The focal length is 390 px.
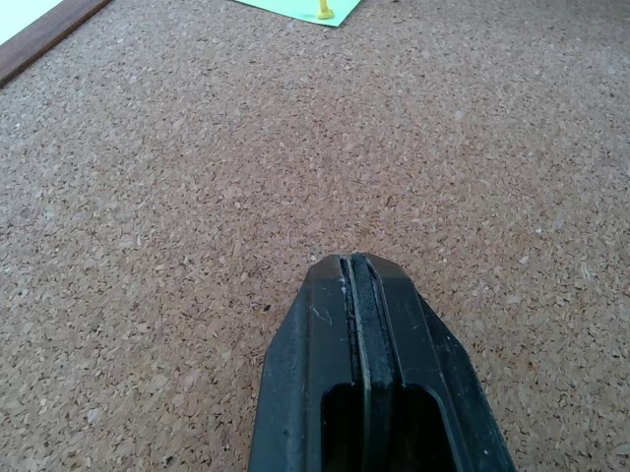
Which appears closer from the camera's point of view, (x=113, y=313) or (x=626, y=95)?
(x=113, y=313)

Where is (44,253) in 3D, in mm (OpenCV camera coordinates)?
(-78, 4, 111)

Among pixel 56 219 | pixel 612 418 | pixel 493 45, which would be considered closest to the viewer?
pixel 612 418

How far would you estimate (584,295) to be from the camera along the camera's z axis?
104 millimetres

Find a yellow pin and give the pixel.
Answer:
(324,9)

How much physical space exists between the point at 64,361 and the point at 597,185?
0.16 m

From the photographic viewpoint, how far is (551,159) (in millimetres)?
131

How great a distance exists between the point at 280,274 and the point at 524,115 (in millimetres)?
109

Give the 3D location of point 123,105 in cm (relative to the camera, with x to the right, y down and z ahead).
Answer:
(-7.3, -5.1, 14.6)

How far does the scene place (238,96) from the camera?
148 mm

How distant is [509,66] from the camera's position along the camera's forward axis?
0.518ft

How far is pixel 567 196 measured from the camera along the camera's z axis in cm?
12.2

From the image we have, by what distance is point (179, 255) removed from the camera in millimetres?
111

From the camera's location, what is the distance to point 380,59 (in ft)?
0.53

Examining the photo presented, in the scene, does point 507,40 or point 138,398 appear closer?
point 138,398

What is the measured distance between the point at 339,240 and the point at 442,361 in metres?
0.06

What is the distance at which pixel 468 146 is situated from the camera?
0.13 m

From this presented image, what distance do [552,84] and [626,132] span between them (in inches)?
1.28
